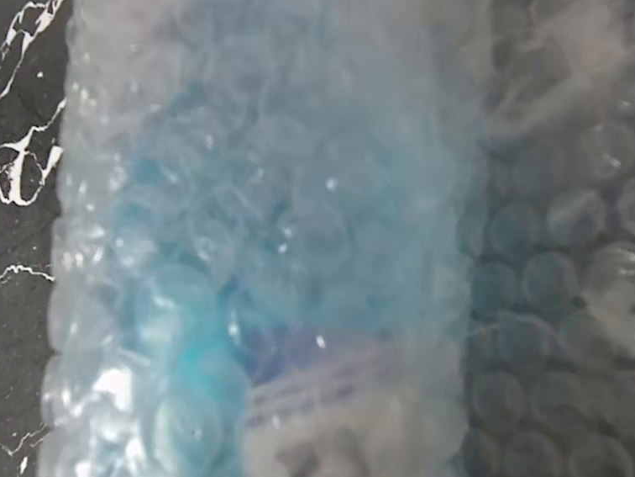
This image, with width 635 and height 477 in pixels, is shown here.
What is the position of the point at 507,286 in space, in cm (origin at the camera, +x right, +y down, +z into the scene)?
(3.5, 0.9, 10.9)

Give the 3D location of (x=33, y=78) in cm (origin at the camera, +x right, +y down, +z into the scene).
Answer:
(-10.2, -5.3, 19.4)

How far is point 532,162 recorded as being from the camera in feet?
0.363

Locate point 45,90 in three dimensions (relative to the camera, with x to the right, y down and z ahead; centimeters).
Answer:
(-9.4, -4.7, 18.9)

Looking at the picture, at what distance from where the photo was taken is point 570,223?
106mm

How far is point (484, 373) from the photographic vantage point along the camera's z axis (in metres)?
0.108

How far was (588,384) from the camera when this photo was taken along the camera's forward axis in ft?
0.327

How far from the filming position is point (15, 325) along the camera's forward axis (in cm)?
17.6

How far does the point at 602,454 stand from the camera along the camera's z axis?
9.7 cm

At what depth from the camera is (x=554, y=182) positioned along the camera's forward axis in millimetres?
108

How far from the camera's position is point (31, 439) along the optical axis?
0.163 metres

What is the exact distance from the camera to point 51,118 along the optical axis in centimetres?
18.5
